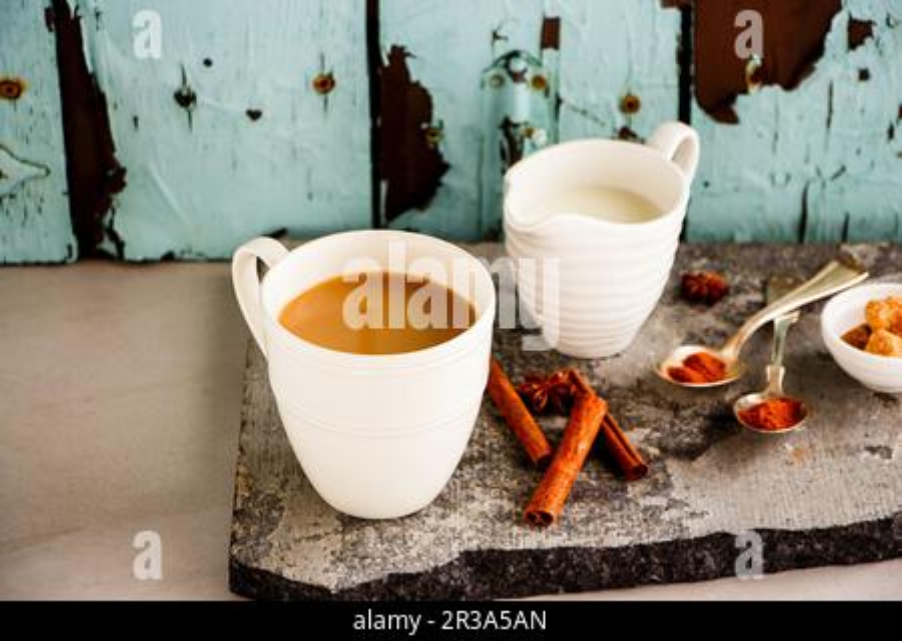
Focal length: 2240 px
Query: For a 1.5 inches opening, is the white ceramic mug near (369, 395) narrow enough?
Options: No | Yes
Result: No
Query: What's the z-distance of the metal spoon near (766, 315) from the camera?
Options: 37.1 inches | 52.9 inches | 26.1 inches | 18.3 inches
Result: 37.1 inches
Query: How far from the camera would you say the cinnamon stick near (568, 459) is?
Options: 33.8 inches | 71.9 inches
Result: 33.8 inches
